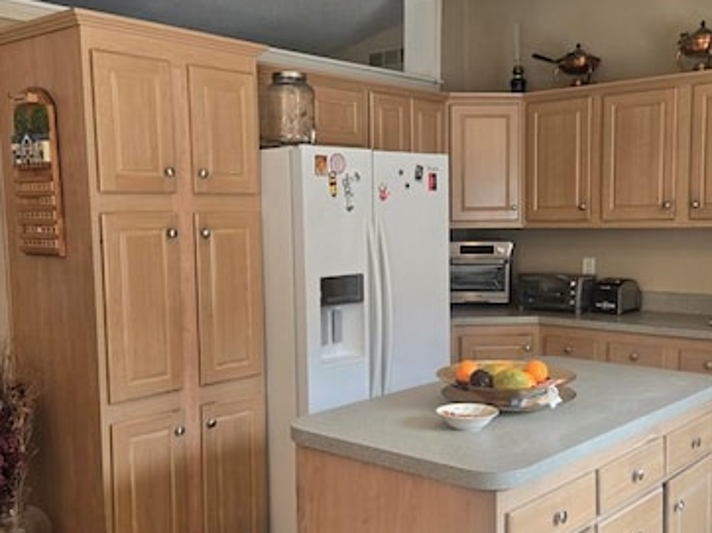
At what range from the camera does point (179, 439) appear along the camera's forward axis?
3107 millimetres

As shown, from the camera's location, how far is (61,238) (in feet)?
9.58

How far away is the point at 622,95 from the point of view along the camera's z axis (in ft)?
14.3

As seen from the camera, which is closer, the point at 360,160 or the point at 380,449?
the point at 380,449

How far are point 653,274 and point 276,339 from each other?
7.88 feet

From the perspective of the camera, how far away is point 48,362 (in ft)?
10.1

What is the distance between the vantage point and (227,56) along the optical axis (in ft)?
10.6

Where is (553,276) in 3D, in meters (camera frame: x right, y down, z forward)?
(1.13, 0.06, 4.66)

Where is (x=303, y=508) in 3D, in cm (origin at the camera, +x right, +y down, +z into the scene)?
(-13, 63, 213)

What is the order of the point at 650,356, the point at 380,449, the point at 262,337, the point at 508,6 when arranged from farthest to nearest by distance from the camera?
the point at 508,6
the point at 650,356
the point at 262,337
the point at 380,449

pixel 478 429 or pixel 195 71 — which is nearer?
pixel 478 429

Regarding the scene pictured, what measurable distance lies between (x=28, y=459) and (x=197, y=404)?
0.63 m

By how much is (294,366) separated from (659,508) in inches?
60.1

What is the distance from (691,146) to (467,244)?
1346 millimetres

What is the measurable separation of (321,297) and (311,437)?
127 cm

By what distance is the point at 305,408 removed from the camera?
3280 mm

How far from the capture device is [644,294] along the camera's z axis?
467cm

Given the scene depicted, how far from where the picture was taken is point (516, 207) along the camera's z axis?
4.78m

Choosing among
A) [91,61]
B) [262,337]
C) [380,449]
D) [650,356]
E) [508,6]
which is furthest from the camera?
[508,6]

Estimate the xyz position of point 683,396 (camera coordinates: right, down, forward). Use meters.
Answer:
(1.00, 0.39, 2.44)

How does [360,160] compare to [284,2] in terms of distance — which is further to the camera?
[284,2]

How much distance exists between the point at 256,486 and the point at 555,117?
2641 mm

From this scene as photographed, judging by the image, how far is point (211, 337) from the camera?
3195 millimetres
